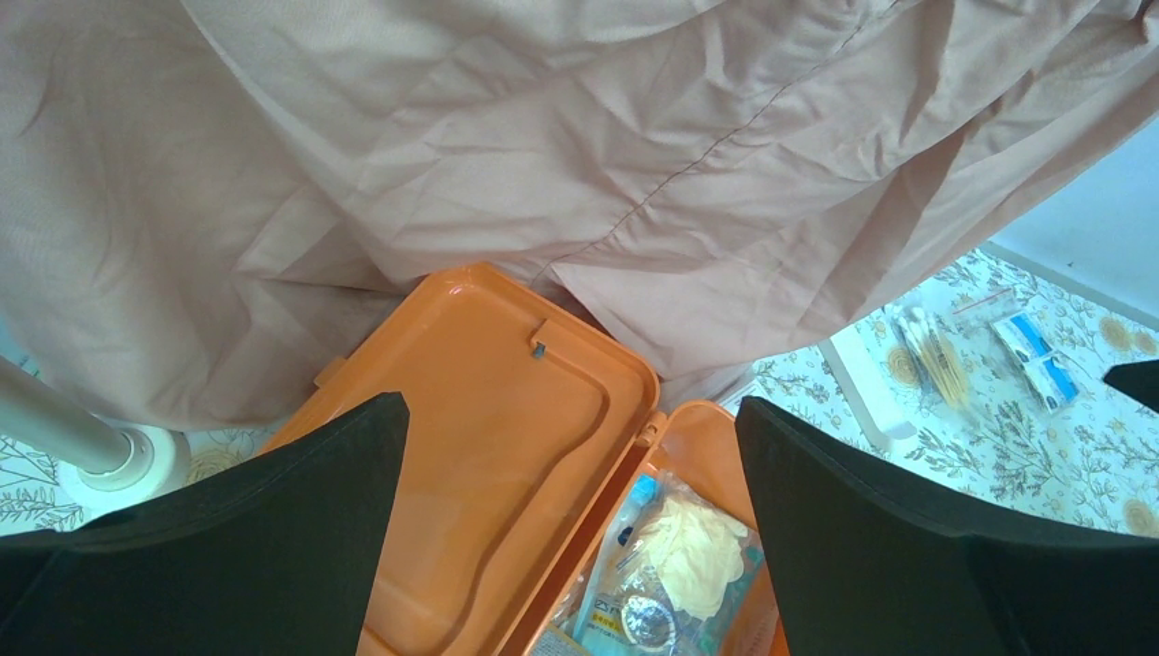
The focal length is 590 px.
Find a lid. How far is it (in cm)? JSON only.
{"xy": [529, 395], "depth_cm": 34.7}
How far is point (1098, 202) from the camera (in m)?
0.57
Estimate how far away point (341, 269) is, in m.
0.39
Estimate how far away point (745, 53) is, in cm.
19.6
